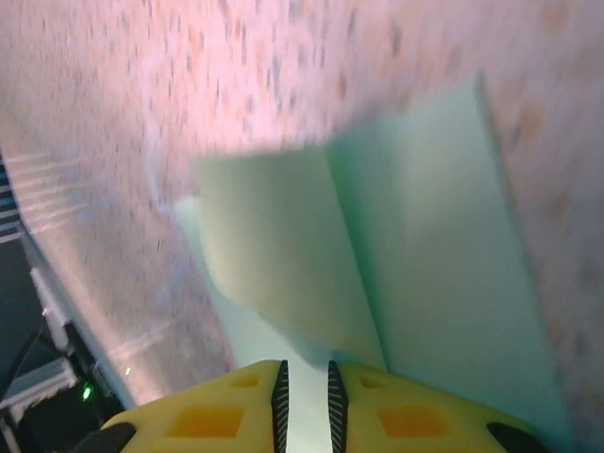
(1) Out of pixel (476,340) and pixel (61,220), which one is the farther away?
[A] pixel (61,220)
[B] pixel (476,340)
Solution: [A]
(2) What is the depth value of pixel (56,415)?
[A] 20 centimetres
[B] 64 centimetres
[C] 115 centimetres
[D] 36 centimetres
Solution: [D]
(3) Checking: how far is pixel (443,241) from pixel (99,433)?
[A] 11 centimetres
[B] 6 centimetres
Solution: [B]
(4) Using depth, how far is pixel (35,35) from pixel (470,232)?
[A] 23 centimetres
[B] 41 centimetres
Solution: [A]
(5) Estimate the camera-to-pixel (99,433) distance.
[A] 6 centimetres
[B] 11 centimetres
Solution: [A]
